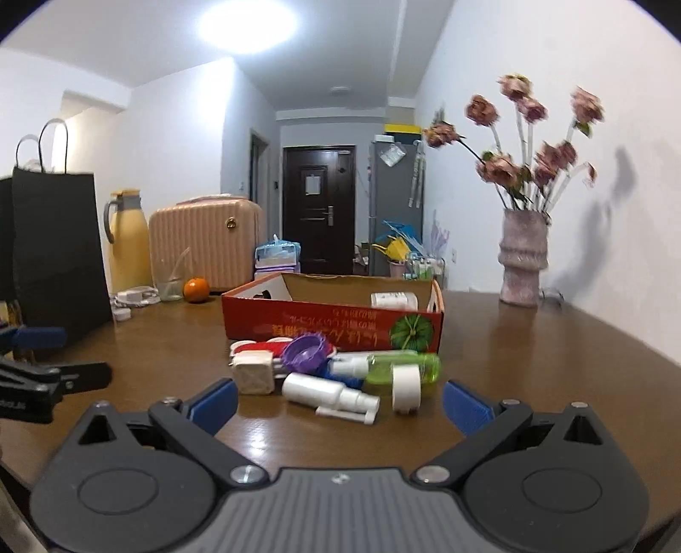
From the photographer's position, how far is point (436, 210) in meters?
2.518

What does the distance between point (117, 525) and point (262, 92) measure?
14.992ft

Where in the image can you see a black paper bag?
[55,255]

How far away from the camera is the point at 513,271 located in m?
0.703

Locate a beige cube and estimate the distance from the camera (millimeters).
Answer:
(254, 374), 322 millimeters

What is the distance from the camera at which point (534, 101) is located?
452 mm

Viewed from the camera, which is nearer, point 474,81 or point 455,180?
point 474,81

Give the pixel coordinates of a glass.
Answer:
(170, 285)

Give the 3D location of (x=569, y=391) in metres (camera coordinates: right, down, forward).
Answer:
(0.282, 0.106, 0.309)

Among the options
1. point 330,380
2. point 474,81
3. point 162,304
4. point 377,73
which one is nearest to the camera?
point 330,380

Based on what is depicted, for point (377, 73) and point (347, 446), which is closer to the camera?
point (347, 446)

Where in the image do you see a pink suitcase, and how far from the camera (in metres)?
(208,247), 0.726 metres

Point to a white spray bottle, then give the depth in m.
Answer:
(327,394), 0.295 m

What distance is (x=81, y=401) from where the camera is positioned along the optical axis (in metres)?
0.266

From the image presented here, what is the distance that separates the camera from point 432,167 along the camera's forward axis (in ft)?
8.554

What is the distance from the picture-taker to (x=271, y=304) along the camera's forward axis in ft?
1.488

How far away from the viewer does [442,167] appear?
2.264 m

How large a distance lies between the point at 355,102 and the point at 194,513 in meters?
4.845

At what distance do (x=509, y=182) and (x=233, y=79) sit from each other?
3297mm

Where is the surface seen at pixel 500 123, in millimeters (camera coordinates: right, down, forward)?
(715, -833, 1124)

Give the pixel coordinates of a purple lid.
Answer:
[305,351]

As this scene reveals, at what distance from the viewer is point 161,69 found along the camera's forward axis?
2.246 metres

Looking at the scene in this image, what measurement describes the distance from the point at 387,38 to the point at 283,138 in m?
2.806
